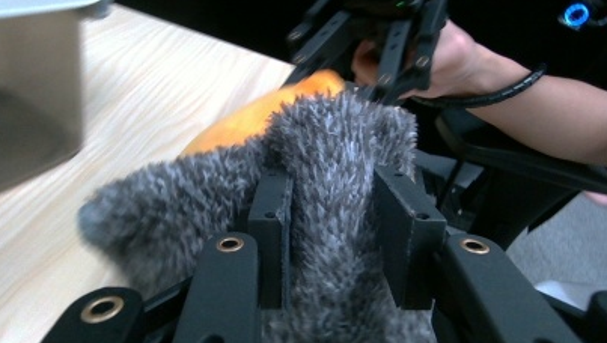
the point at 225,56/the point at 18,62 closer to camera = The point at 18,62
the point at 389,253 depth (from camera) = 8.8 cm
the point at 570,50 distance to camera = 110.9 cm
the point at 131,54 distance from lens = 38.7 cm
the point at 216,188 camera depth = 10.6 cm
